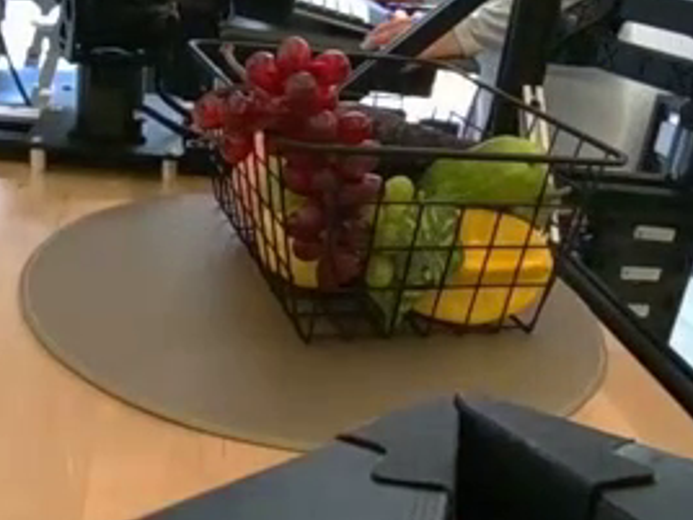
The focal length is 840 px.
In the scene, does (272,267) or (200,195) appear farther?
(200,195)

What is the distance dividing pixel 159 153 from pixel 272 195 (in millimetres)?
286

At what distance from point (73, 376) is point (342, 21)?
2.582ft

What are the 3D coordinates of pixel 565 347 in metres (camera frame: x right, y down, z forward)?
(0.143, 0.058, 0.543)

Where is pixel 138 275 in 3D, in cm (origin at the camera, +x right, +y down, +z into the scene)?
(-13.6, 1.1, 55.5)

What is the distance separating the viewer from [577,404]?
475mm

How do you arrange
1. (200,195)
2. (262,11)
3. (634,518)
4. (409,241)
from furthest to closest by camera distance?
(200,195)
(262,11)
(409,241)
(634,518)

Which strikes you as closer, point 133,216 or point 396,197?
point 396,197

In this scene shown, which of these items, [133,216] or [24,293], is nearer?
[24,293]

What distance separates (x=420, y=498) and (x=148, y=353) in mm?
416

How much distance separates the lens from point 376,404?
1.463ft

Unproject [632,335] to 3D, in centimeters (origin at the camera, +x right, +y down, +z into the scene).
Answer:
(19.7, 5.2, 56.7)

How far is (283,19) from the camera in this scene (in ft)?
2.00

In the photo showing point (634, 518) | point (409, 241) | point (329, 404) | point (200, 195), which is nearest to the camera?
point (634, 518)

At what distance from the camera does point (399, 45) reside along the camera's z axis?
76.9cm

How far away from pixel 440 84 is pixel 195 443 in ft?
1.75

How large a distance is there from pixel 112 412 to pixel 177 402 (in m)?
0.03

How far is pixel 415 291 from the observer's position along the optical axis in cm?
51.3

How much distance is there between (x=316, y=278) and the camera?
19.64 inches

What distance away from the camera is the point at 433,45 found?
77.9cm

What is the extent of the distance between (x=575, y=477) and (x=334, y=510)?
0.02 metres

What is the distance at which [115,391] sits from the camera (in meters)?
0.43

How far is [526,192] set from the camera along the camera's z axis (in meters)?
0.52
